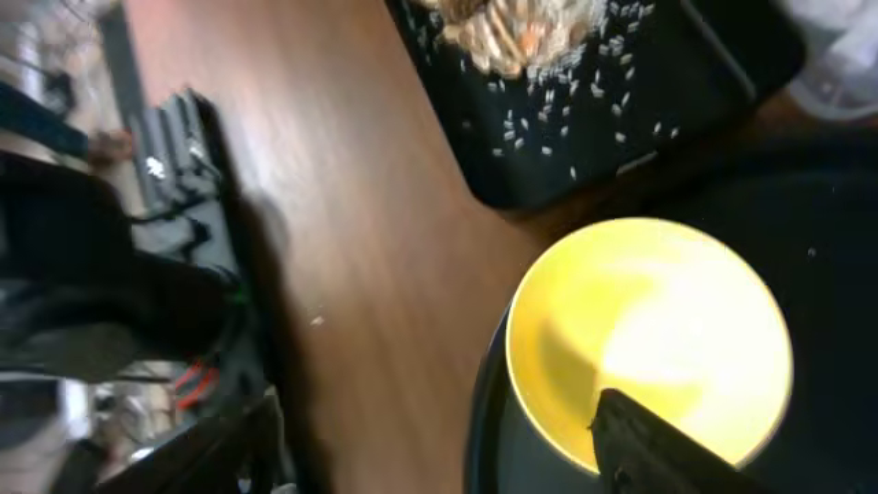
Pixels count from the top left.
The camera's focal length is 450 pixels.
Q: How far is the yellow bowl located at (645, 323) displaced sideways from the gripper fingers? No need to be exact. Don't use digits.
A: Eleven centimetres right.
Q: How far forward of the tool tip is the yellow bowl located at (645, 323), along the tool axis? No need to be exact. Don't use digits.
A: Thirteen centimetres.
